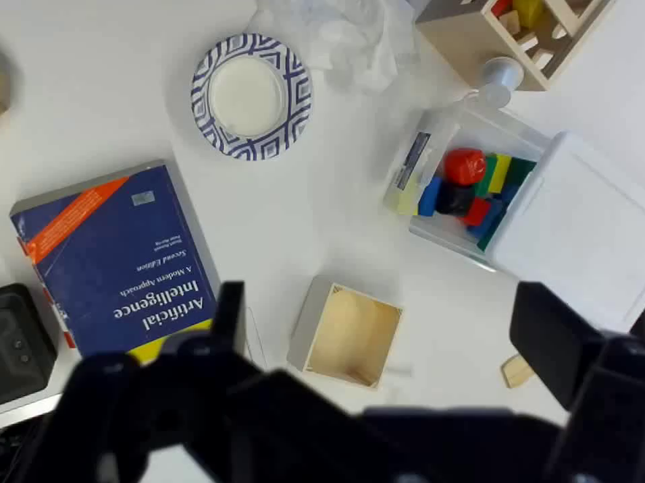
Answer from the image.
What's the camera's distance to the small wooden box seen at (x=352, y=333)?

Approximately 31.6 in.

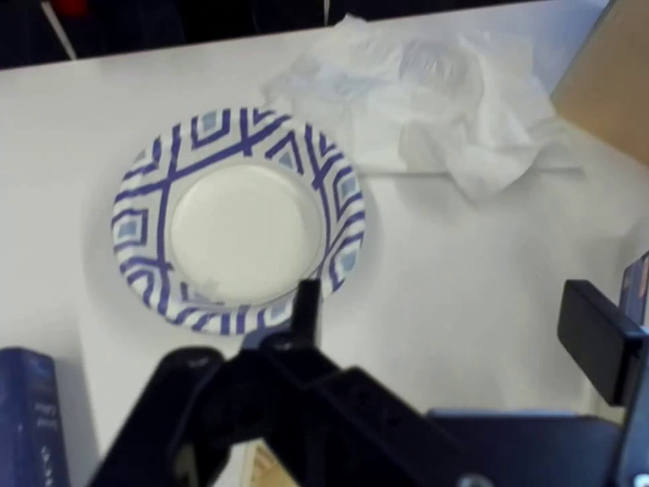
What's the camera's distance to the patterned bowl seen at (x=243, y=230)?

Approximately 13.1 in.

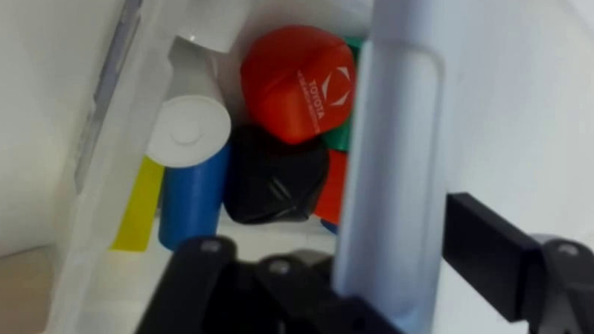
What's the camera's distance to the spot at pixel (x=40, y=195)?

Approximately 10.8 in.

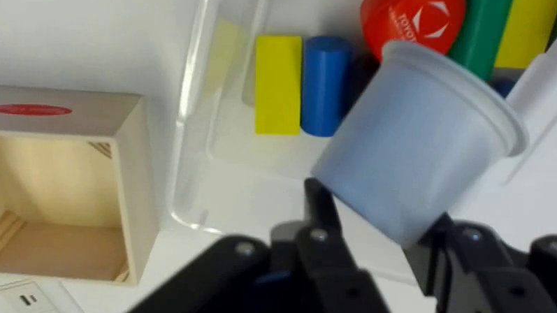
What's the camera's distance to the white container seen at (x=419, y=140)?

Approximately 5.4 in.

